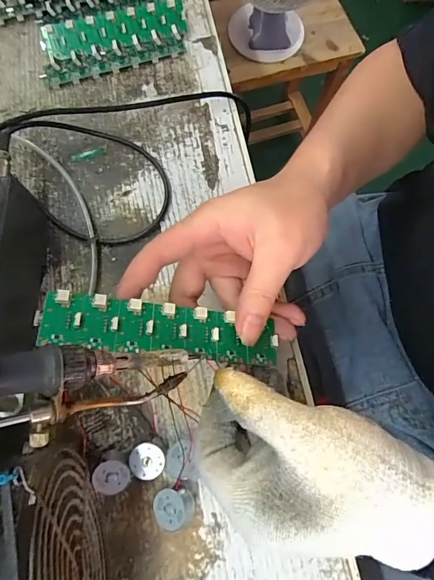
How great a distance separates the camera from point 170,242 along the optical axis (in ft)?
0.783

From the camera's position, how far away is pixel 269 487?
0.661 feet

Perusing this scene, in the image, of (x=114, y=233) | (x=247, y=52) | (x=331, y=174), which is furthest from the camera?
(x=247, y=52)

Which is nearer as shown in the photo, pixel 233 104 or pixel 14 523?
pixel 14 523

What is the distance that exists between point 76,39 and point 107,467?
14.62 inches

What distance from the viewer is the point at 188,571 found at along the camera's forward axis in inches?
10.58

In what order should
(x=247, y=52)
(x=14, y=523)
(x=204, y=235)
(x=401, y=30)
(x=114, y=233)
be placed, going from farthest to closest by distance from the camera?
(x=401, y=30)
(x=247, y=52)
(x=114, y=233)
(x=204, y=235)
(x=14, y=523)

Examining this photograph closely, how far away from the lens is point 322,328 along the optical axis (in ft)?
1.411

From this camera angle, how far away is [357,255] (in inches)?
16.62

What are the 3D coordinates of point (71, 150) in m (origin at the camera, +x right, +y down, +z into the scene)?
(-0.132, -0.127, 0.346)

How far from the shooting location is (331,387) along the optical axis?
1.520ft

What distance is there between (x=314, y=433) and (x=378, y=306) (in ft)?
0.770

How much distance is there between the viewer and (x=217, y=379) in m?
0.225

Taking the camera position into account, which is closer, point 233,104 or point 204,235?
point 204,235

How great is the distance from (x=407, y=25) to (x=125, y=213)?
1368 millimetres

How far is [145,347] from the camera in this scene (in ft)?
0.745

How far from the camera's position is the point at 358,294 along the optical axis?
40.4 cm

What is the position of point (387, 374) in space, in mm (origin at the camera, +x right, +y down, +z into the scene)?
(160, 76, 387)

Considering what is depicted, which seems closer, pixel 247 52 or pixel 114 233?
pixel 114 233

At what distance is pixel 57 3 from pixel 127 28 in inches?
3.39

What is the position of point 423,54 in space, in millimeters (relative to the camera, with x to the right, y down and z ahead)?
(163, -187, 303)

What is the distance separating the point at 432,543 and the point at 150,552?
0.556 ft

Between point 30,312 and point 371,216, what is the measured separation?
0.368 metres
